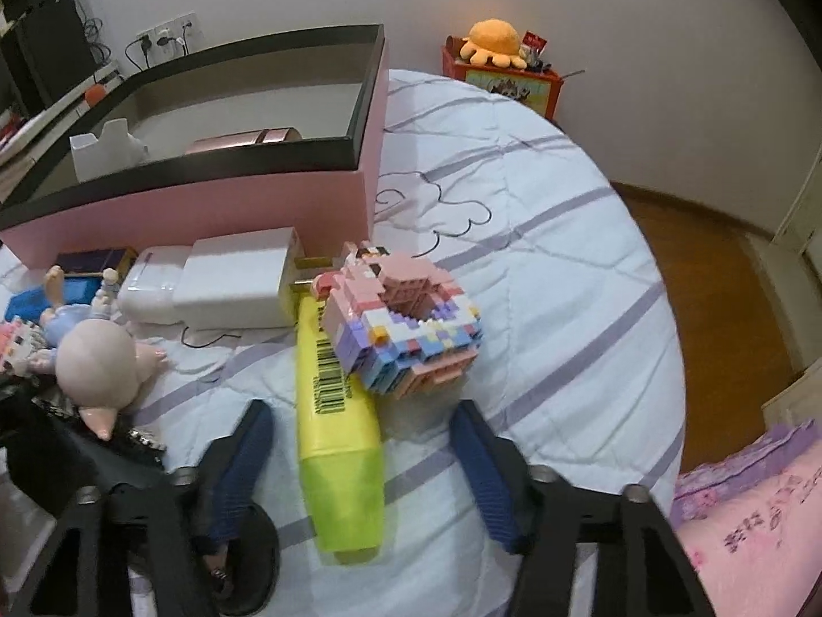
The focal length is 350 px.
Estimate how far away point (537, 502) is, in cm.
6.7
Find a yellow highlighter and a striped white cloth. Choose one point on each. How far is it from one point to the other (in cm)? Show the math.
Yellow highlighter: pixel (339, 449), depth ≈ 9.9 cm
Striped white cloth: pixel (577, 371), depth ≈ 11.7 cm
Difference in the image plane ≈ 9.2 cm
Depth difference = 11.7 - 9.9 = 1.8 cm
Total distance = √(difference in the image plane² + depth difference²) = √(9.2² + 1.8²) = 9.4 cm
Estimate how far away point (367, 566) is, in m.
0.09
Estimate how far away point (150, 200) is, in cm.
13.8
